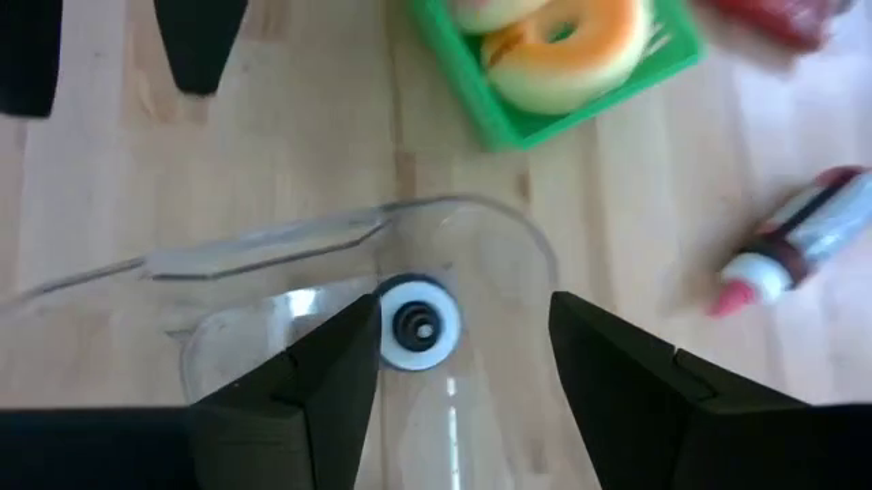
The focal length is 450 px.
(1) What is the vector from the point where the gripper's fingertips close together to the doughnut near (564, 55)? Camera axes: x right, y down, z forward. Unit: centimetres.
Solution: (5.3, -10.9, 10.5)
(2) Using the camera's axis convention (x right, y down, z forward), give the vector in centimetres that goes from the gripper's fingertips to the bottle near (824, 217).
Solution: (20.2, -3.2, 12.9)
